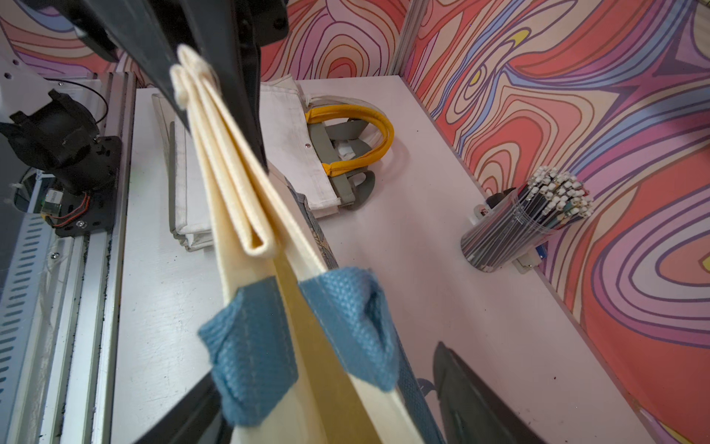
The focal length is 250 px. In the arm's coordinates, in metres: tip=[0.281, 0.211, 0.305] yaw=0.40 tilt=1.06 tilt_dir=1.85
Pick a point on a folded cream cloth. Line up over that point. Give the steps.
Folded cream cloth: pixel (237, 192)
Where the gripper would land: (300, 387)
Error right in the image: about -0.041 m
Error up in the image: about 0.039 m
Image right, in the arm's axes = (cos(yaw), sin(yaw)) = (cos(0.40), sin(0.40)) = (0.921, 0.389)
Image up, in the arm's axes = (-sin(yaw), cos(yaw)) = (-0.389, 0.921)
Move = error right * image right + error up * image up = -0.041 * (0.921, 0.389) + 0.039 * (-0.389, 0.921) = (-0.053, 0.020) m
New position = tip + move = (0.281, 0.211) + (-0.053, 0.020) = (0.228, 0.231) m
Length of the move = sqrt((-0.053)^2 + 0.020^2) = 0.057 m
Lined up before moving (within 0.02 m)? 0.057 >= 0.02, so no
